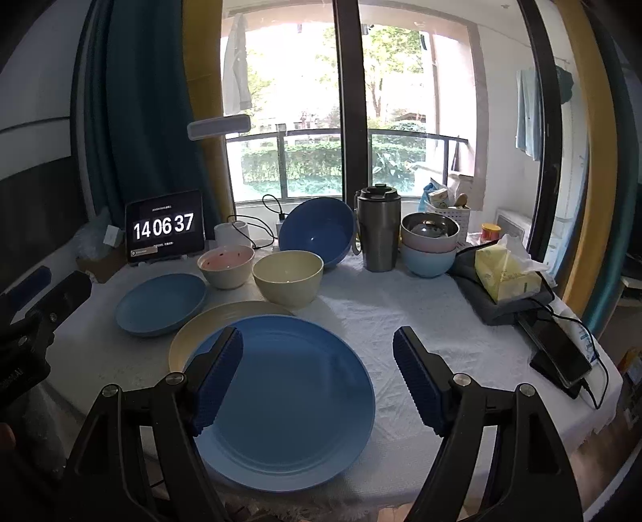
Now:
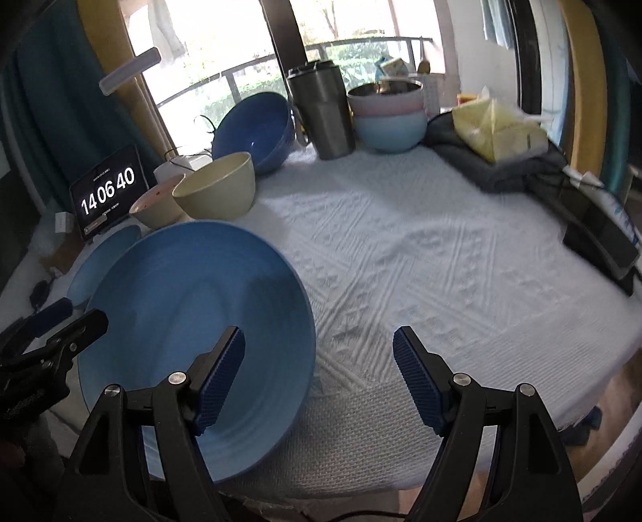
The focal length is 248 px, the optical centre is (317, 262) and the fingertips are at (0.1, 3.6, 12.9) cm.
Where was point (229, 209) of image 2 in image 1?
[299, 300]
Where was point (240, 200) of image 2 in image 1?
[309, 296]
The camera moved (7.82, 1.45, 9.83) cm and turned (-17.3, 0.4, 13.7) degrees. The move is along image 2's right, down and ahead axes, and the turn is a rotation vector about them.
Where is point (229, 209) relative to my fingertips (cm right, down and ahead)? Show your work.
Match in image 1: (299, 300)
Lens distortion: too large to triangulate
Depth ≈ 29.0 cm
Right of the camera ≈ -10.9 cm
Down from the camera ≈ -6.6 cm
From the fingertips = (right, down, depth) - fingertips = (-10.9, -6.6, 29.0) - (0.1, 3.6, 12.9) = (-11.0, -10.2, 16.1) cm
Between the fingers? no
